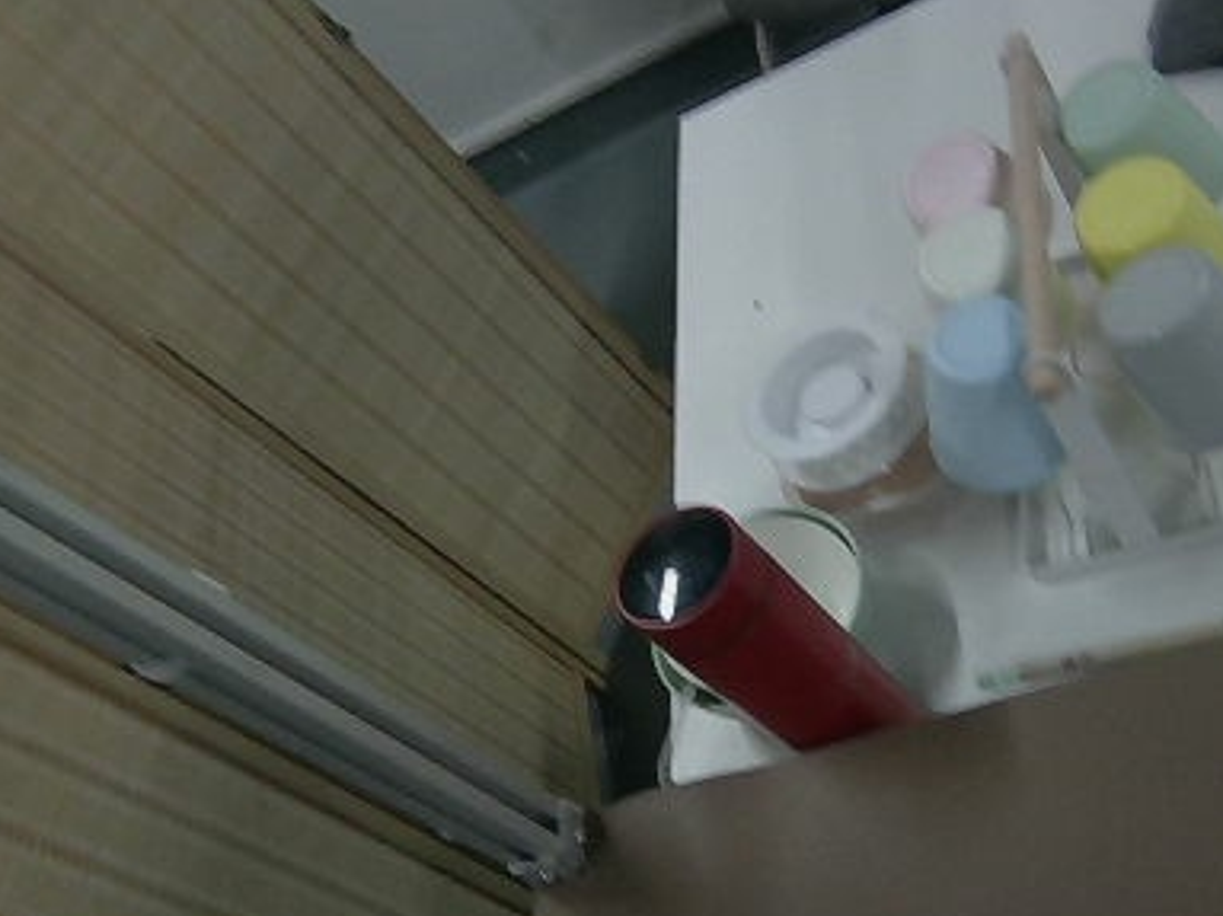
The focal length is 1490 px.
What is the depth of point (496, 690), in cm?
127.3
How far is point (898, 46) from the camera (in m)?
1.012
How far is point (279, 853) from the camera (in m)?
0.942
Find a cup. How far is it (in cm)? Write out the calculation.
Location: (991, 435)
Opposite edges: (955, 308), (1009, 491)
Span in the image = √((1009 − 955)² + (491 − 308)²) = 191 px
True span ≈ 9.4 cm
Distance = focal length × true span / span in the image = 1490 × 9.4 / 191 = 73.3 cm
